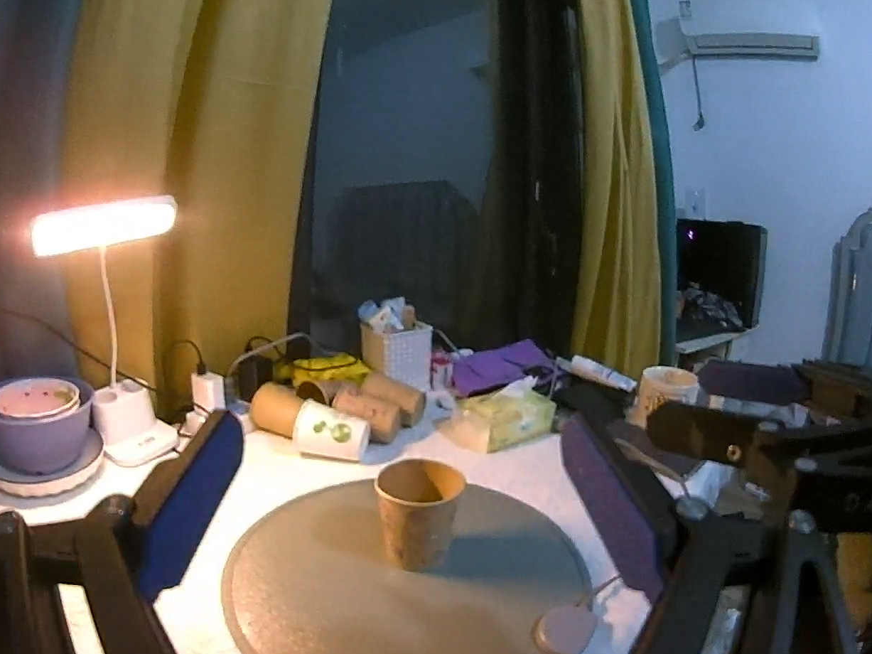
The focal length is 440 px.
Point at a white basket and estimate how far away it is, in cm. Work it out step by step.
Location: (399, 355)
Edges: (362, 357), (431, 357)
Apparent size = 431 − 362 = 69 px
Physical size ≈ 12.2 cm
Distance = focal length × physical size / apparent size = 440 × 12.2 / 69 = 77.8 cm
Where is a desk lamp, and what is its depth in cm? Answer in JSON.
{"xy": [135, 438], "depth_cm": 49.0}
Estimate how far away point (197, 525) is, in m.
0.084
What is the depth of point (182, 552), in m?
0.076
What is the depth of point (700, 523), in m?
0.063
